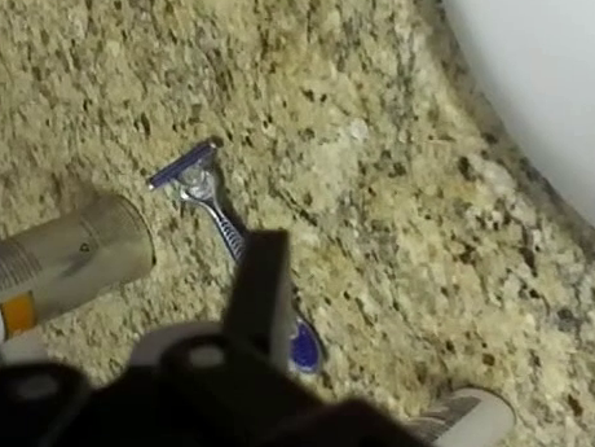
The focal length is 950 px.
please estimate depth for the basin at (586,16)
13.0 inches

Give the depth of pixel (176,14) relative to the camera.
18.0 inches

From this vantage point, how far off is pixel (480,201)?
13.5 inches

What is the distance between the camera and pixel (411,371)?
16.2 inches

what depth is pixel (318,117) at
15.8 inches

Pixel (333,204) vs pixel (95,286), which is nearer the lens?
pixel (333,204)

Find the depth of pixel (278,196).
17.5 inches

